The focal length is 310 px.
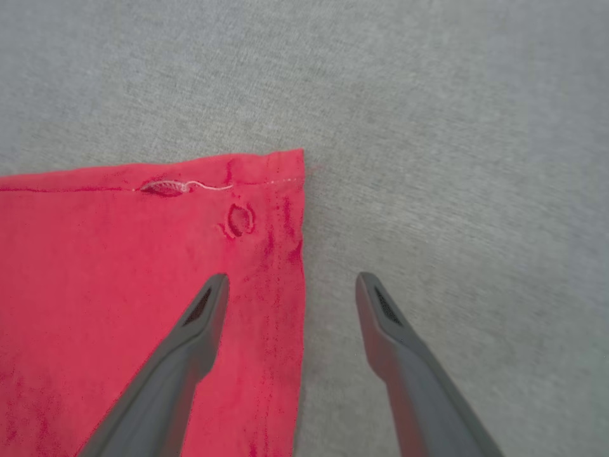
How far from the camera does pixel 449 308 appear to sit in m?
0.153

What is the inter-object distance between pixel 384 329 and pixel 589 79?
0.202 meters

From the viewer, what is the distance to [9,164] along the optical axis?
160 millimetres

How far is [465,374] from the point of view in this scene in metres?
0.149

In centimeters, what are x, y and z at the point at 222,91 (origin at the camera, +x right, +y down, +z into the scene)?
(-4.6, -7.7, 17.4)

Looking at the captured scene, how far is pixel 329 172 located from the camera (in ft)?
0.541

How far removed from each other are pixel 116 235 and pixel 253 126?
0.297 feet

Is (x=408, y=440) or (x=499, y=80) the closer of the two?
(x=408, y=440)

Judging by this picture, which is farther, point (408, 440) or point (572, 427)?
point (572, 427)

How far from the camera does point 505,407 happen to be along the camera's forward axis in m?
0.148

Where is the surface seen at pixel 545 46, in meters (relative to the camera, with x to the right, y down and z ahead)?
(0.140, -0.106, 0.185)

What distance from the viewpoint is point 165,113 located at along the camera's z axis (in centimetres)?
17.1

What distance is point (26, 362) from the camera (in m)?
0.134

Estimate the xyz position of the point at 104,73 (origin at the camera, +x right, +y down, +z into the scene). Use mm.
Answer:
(-118, -91, 174)

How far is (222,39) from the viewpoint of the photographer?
181 millimetres

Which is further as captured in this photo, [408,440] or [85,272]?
[85,272]

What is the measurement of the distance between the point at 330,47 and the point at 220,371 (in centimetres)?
18.3

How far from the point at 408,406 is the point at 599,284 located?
149 mm

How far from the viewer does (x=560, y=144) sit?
6.72 inches

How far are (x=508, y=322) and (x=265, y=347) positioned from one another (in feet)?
0.378

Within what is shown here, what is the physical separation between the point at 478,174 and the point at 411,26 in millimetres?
97
